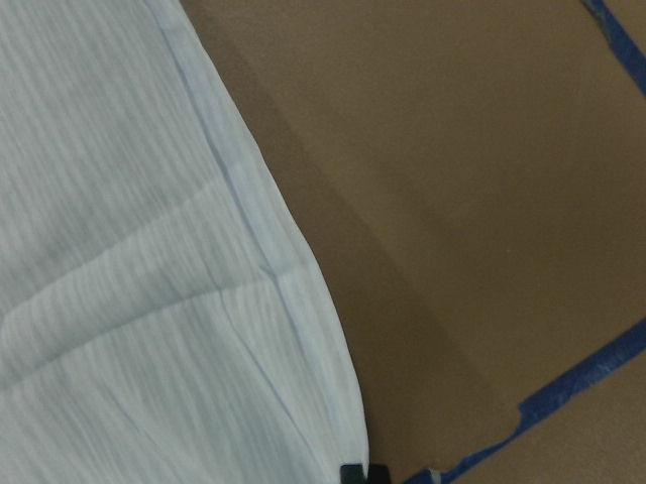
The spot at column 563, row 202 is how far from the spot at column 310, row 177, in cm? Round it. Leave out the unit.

10

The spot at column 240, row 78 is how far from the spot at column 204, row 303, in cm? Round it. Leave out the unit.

10

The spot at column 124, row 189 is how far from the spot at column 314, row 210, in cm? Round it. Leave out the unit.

8

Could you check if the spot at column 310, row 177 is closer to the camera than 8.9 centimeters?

Nope

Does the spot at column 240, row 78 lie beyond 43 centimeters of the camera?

Nope

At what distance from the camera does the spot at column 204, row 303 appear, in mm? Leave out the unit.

188

